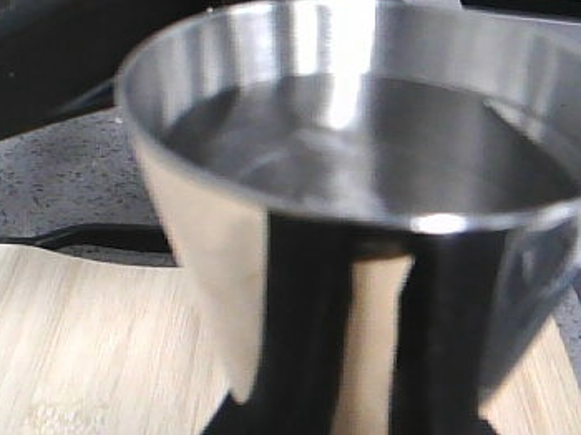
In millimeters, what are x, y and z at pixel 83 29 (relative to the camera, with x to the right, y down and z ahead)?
(-45, -42, 184)

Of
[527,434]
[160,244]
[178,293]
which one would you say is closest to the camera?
[527,434]

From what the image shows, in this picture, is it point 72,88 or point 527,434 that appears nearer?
point 72,88

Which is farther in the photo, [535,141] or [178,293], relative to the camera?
[178,293]

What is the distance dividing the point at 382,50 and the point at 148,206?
0.249m

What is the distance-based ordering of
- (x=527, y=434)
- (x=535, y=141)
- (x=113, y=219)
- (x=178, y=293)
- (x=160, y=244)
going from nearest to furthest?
(x=535, y=141) < (x=527, y=434) < (x=178, y=293) < (x=160, y=244) < (x=113, y=219)

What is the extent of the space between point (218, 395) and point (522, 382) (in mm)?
93

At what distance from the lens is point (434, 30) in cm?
9.9

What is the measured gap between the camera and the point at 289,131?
0.327ft

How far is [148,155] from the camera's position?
6.7 cm

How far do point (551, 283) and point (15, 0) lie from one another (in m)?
0.156

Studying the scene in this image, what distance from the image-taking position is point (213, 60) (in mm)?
94

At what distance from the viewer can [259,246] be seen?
0.203ft

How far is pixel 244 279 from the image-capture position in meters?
0.066

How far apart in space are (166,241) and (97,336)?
2.42 inches

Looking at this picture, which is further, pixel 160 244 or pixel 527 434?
pixel 160 244

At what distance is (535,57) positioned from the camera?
0.304 ft

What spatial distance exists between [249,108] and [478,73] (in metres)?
0.028

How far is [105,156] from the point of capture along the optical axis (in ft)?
1.206

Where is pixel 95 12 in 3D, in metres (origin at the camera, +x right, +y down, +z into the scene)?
(-0.042, -0.045, 0.182)

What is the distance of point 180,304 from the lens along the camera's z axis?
0.879ft

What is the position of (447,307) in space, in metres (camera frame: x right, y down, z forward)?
(0.012, 0.007, 0.062)
